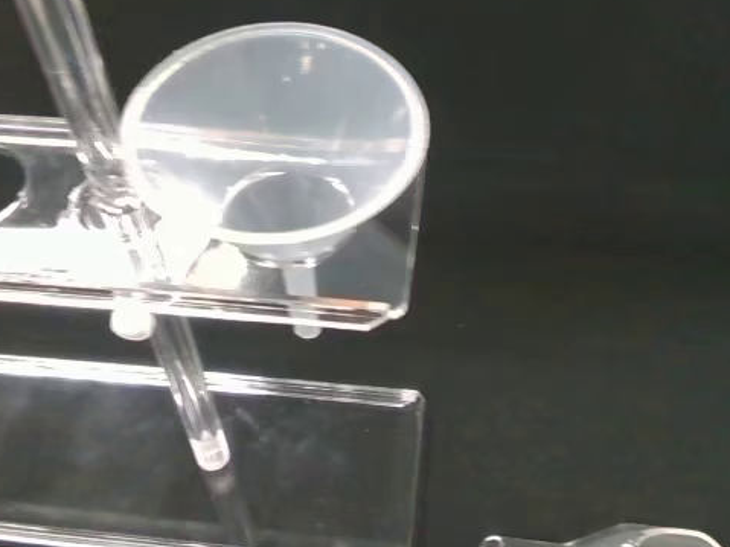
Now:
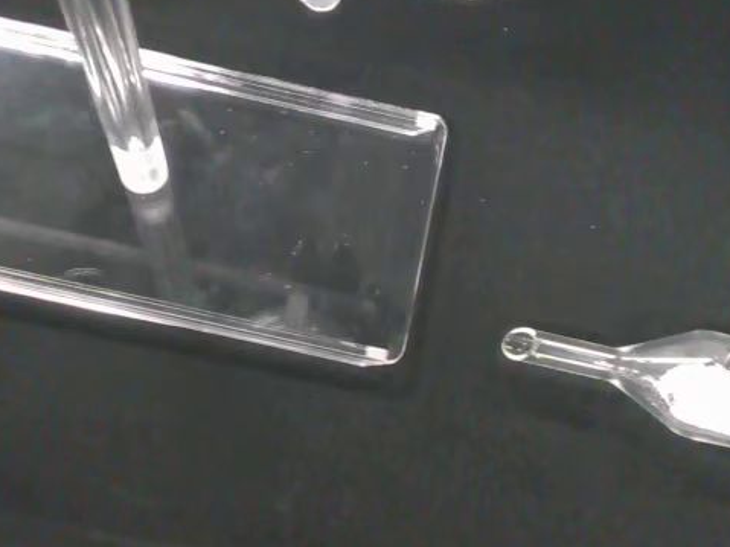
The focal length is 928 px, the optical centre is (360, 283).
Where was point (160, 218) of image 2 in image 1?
[226, 487]
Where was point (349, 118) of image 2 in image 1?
[354, 400]
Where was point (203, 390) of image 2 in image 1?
out of view
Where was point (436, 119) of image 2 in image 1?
[416, 393]
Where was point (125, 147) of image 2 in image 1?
[199, 438]
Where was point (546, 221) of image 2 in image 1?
[504, 456]
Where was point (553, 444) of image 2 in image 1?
out of view
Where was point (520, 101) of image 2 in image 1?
[476, 372]
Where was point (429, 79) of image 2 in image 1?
[409, 365]
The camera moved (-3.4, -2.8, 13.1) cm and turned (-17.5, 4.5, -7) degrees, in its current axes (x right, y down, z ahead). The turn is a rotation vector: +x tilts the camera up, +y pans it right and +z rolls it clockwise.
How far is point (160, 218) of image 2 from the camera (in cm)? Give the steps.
Same point in image 1: (226, 487)
Lens distortion: small
Without the rotation = (226, 487) rotated by (17.5, -4.5, 7) degrees = (147, 179)
Shift in y = 179 − 218 = -39 px
Pixels from centre = 179 − 283 = -104 px
Depth = (focal length × move down − pixels from centre × move ahead) / shift = (928 × (-2.8) − (-104) × 13.1) / (-39) = (-2598.4 − (-1362.4)) / (-39) = -1236 / (-39) = 31.7 cm
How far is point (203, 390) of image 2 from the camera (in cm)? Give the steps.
Same point in image 1: out of view, so can't triangulate
Depth by eye ≈ 30.1 cm
